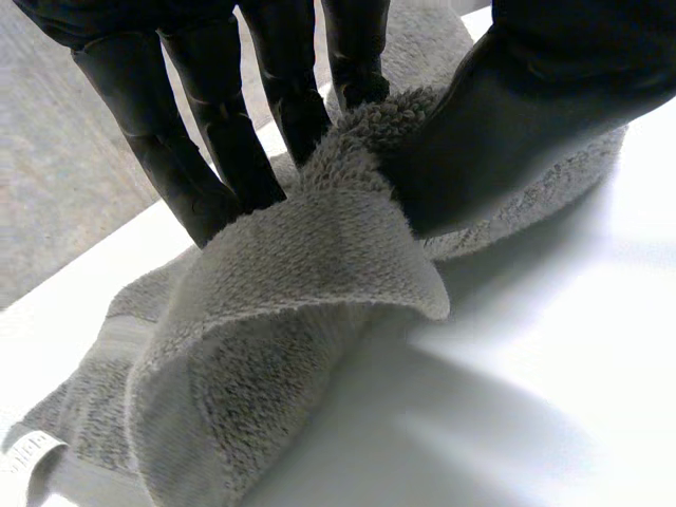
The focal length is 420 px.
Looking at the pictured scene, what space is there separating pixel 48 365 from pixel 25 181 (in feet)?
1.193

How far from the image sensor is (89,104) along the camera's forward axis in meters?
0.651

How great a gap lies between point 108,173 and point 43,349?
35.7 centimetres

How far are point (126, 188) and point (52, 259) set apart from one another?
0.522 feet

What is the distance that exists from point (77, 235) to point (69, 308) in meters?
0.247

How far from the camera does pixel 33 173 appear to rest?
0.619 metres

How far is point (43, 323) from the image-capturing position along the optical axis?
18.48 inches

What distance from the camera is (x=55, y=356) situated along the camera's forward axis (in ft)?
1.315

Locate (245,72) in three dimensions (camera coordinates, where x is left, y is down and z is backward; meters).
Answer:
(0.180, -0.356, -0.796)

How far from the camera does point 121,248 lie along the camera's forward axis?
57.4 cm

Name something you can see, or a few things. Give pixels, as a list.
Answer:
- towel [316, 254]

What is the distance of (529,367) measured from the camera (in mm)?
144

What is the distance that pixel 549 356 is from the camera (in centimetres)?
14.5

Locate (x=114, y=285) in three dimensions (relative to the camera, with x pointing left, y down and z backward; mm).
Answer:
(251, 32, -460)

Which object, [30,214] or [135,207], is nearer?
[30,214]

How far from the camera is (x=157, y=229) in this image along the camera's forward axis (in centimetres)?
56.5
